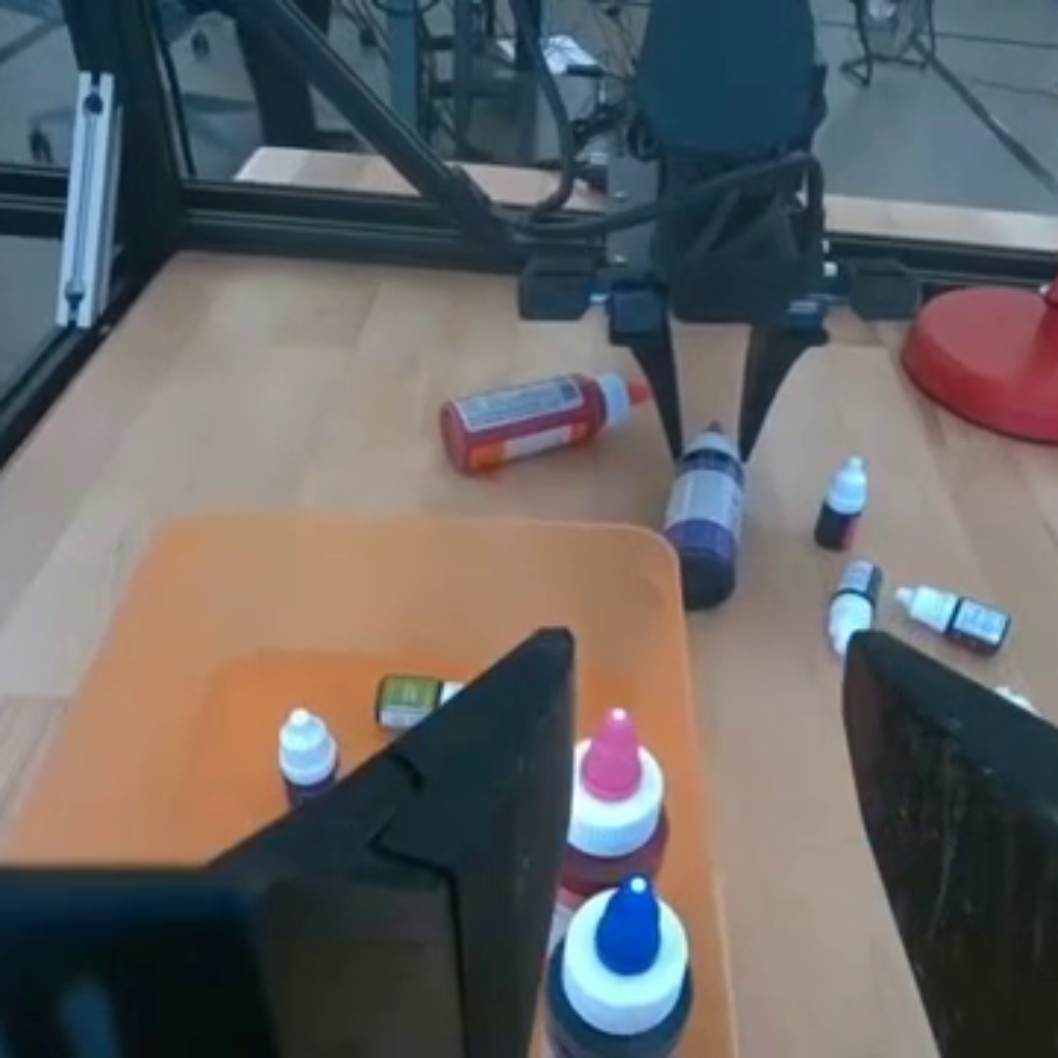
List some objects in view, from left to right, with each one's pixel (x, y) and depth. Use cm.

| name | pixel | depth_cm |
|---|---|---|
| red bottle | [486, 430] | 46.2 |
| bottle with blue cap | [618, 983] | 20.3 |
| bottle with pink cap | [618, 818] | 23.3 |

